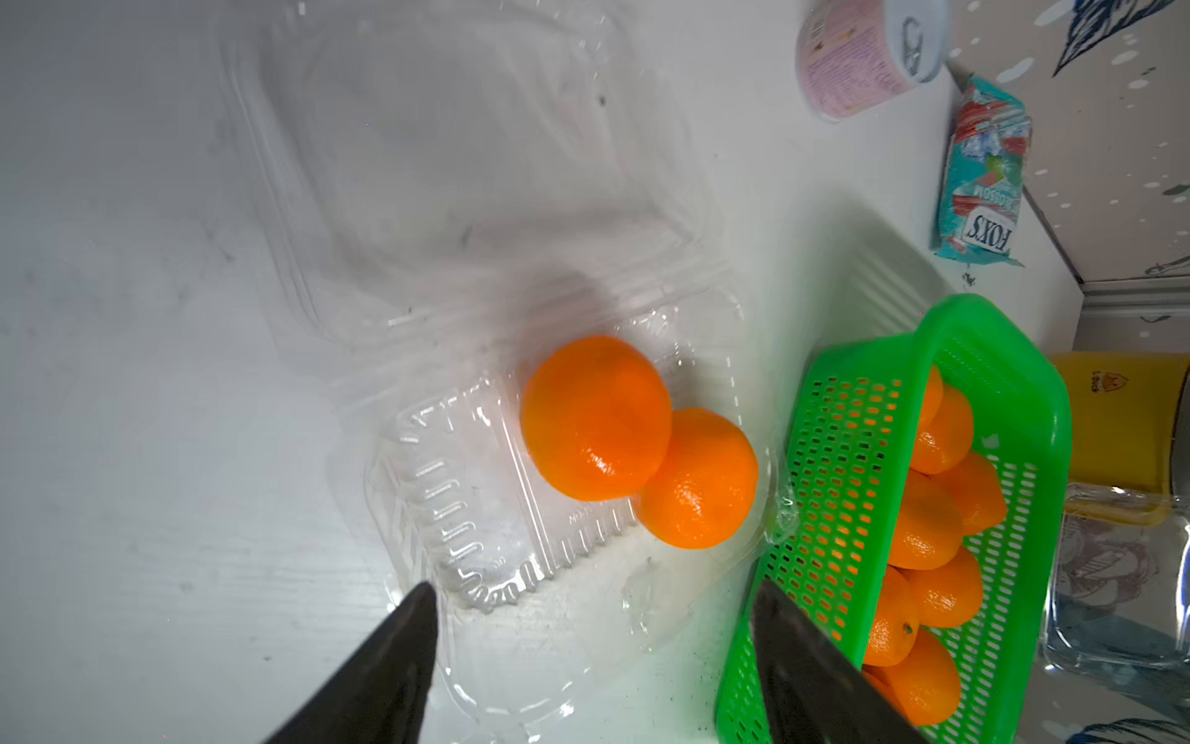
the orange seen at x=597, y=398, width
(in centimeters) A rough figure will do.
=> I'd estimate 7 cm.
